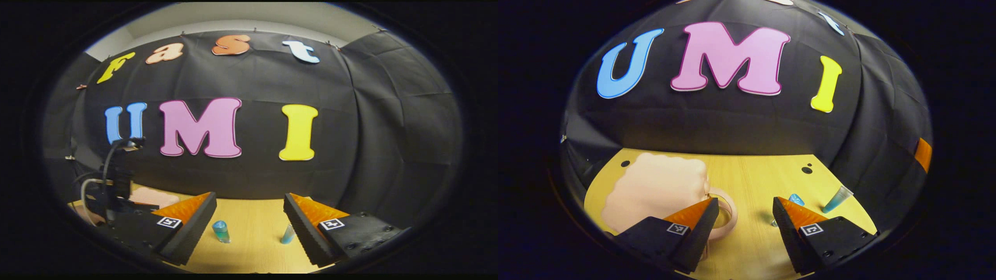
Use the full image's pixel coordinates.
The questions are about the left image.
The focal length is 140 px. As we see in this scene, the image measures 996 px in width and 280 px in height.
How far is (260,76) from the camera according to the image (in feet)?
1.604

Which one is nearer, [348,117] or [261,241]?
[261,241]

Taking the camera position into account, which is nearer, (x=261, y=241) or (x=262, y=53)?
(x=261, y=241)

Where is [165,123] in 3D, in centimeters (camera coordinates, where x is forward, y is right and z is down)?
(49.7, -36.6, -8.9)

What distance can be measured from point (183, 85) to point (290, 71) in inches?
18.38

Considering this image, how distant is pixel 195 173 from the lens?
1.815 feet

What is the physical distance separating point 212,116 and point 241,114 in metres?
0.116

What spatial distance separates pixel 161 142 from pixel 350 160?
38.26 inches

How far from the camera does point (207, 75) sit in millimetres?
477

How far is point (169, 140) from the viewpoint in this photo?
0.512 meters

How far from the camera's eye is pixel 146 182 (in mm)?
569

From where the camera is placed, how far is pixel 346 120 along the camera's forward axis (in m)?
0.531

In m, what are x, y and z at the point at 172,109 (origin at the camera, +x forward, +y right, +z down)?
(0.489, -0.326, -0.155)

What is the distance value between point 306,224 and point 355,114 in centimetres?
75.3

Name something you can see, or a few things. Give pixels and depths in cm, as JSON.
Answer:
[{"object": "bottle", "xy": [221, 231], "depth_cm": 26.1}]

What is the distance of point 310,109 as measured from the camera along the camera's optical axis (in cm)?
51.5

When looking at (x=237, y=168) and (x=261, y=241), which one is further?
(x=237, y=168)

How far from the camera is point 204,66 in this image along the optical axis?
0.471 m
